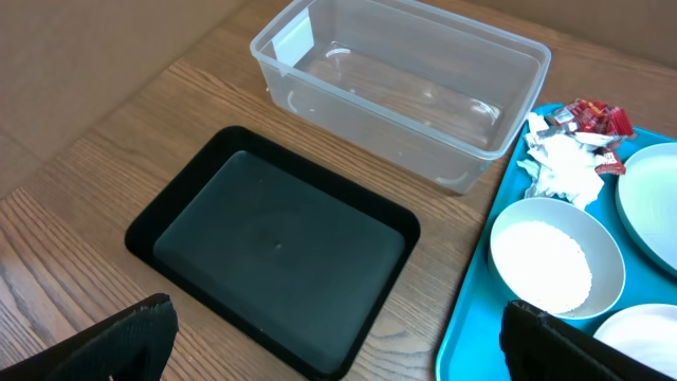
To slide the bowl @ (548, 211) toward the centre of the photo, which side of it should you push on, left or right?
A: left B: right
B
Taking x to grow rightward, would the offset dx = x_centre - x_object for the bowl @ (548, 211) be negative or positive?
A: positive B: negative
B
